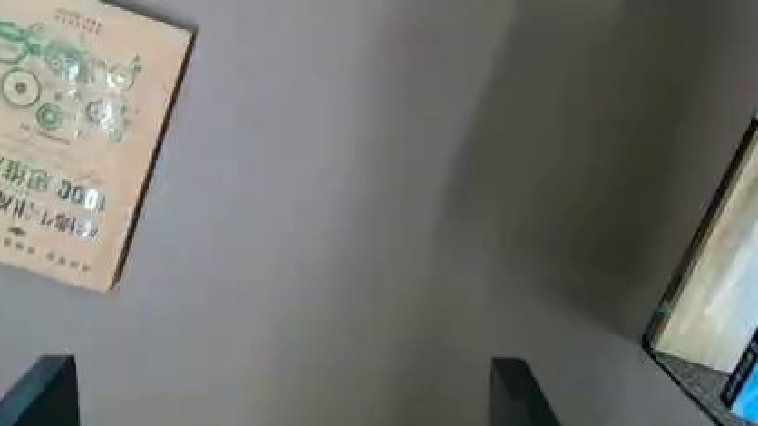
I need to move sideways to line up with the tan book at (62, 80), and the move is 20.4cm left.
Moving straight along its axis, the tool tip reaches the level of the tan book at (62, 80) after 39.7cm.
The tool-frame vertical offset from the gripper line to the tan book at (62, 80) comes out to 4.7cm up.
